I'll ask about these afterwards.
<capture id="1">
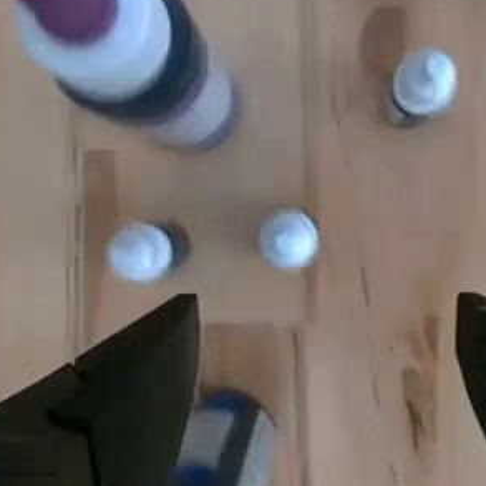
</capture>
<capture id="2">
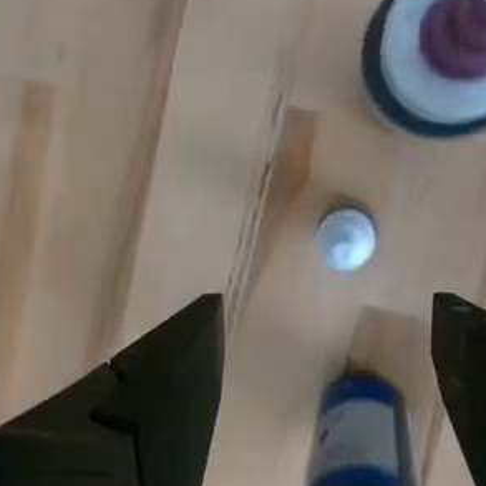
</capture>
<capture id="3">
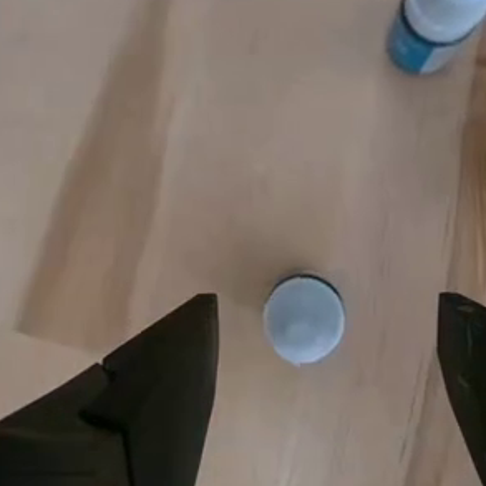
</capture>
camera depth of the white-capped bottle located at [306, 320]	113 millimetres.
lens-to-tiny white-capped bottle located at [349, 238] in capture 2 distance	155 millimetres.
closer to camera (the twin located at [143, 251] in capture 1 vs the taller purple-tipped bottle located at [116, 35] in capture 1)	The taller purple-tipped bottle.
